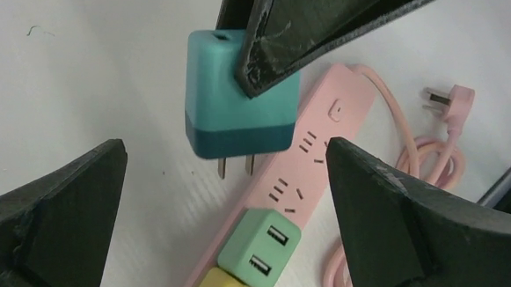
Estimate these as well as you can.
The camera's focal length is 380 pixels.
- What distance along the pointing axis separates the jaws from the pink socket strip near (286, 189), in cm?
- 3.7 centimetres
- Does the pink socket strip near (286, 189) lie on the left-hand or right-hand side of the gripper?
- Right
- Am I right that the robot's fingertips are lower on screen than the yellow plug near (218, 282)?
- No
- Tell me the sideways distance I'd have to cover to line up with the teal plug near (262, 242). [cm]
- Right: 1.8 centimetres
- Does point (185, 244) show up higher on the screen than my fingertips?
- No
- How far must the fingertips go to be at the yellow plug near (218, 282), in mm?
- 87 millimetres
